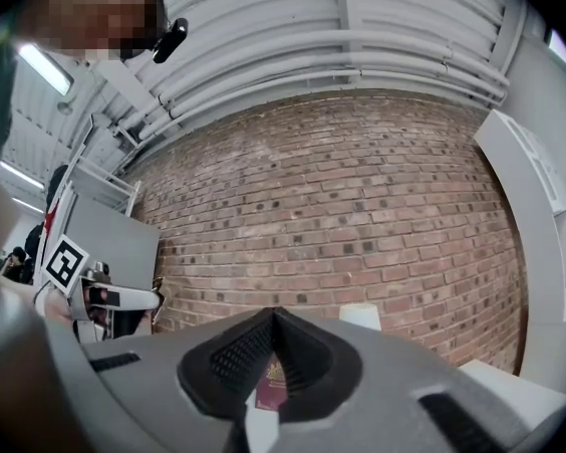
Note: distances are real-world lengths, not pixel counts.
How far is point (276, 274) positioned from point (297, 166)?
535 millimetres

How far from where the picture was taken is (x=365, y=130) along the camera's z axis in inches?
29.14

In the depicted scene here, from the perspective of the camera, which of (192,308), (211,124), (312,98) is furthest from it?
(211,124)

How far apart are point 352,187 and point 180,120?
1.425 meters

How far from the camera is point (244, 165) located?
83.6cm

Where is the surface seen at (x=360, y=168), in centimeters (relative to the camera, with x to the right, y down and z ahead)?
(37.3, -28.0, 66.7)

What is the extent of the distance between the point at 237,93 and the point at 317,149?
2.557ft

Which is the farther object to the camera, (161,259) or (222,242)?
(161,259)

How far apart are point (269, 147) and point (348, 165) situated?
45.8 cm

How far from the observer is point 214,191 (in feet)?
2.701

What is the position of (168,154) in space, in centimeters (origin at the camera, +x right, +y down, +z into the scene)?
(-110.1, -71.9, 117.1)

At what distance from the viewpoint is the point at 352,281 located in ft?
1.708

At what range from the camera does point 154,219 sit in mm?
899

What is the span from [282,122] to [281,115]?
0.310ft

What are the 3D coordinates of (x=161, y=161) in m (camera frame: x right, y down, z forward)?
(-1.180, -0.657, 1.167)

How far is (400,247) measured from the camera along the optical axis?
517 mm

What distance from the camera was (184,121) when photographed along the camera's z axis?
3.919ft

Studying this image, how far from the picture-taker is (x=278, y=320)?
94 mm

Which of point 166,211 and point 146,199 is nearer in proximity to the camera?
point 166,211

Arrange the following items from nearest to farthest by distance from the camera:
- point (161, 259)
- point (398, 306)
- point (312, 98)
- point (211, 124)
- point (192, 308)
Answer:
point (398, 306) → point (192, 308) → point (161, 259) → point (312, 98) → point (211, 124)

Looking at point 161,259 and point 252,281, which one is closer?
point 252,281

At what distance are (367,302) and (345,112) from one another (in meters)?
1.064

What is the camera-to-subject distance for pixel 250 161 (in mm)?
835
